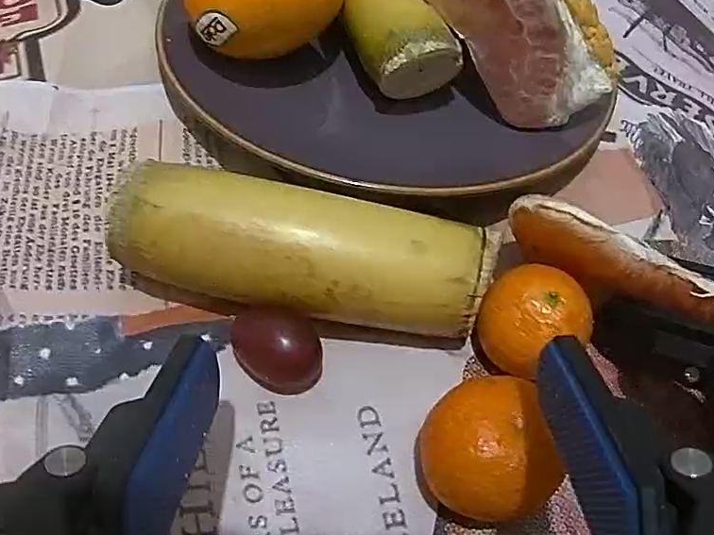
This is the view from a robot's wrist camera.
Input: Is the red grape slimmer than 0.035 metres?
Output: Yep
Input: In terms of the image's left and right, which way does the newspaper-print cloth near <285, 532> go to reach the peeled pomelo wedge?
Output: Right
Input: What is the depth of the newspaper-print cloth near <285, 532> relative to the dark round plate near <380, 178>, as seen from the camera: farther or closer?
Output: Closer
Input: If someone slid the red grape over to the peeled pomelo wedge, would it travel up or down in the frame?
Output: Up
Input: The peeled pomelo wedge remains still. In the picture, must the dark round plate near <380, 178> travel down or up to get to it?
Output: Up
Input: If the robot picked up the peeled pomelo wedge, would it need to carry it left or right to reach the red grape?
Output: Left
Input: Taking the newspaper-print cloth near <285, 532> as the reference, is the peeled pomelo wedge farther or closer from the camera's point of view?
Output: Farther
